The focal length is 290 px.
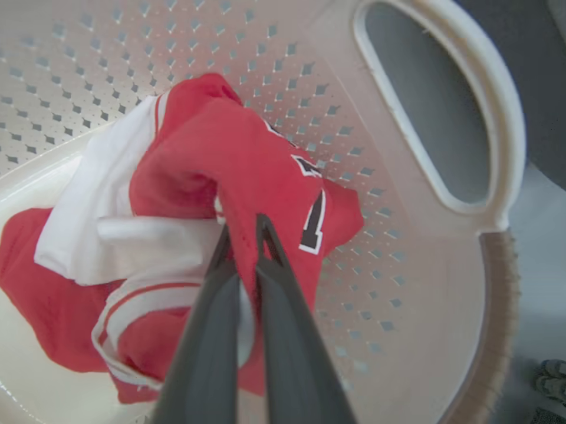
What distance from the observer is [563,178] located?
283mm

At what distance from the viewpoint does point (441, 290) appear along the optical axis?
14.2 cm

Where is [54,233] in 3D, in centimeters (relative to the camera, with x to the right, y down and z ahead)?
(-15.0, 1.4, 17.5)

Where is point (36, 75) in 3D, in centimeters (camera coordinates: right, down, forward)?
(-12.2, -6.8, 12.8)

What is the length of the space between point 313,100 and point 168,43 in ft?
0.292

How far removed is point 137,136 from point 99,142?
0.090 ft

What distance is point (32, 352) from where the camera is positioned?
18.4cm

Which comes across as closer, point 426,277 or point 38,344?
point 426,277

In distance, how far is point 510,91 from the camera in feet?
0.310

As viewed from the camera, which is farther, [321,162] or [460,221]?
[321,162]

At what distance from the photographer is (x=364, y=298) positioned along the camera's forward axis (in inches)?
6.84

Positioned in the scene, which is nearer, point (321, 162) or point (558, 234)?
point (321, 162)

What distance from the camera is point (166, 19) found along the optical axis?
0.450 feet

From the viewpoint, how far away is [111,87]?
0.546 ft

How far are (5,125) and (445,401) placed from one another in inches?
9.97

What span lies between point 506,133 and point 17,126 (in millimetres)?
235

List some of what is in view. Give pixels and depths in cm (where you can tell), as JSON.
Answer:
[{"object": "basket", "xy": [412, 282], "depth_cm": 15.4}, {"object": "red numbered clothing", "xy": [236, 159]}]

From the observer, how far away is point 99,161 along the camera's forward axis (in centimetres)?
19.0
